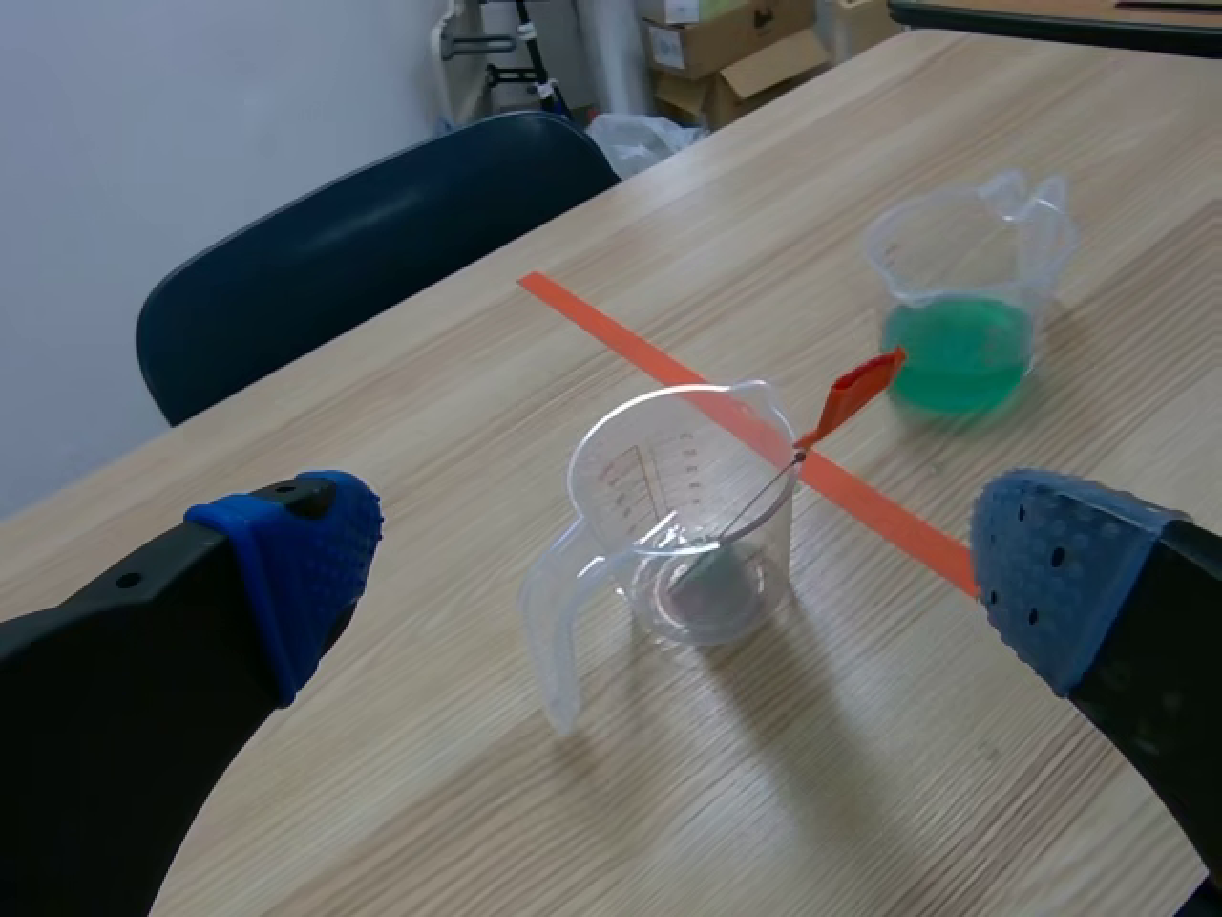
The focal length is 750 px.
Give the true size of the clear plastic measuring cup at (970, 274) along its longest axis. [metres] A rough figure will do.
0.11 m

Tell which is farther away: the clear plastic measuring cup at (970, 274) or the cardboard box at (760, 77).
the cardboard box

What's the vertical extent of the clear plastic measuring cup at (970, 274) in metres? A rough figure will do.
0.08 m

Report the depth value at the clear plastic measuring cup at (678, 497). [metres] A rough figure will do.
0.36 m

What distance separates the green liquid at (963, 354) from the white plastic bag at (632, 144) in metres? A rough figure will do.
2.03 m

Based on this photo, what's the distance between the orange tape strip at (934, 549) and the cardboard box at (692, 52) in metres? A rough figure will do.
2.12 m

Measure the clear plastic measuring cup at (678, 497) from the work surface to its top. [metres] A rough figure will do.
0.08 m

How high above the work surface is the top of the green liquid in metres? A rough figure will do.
0.07 m

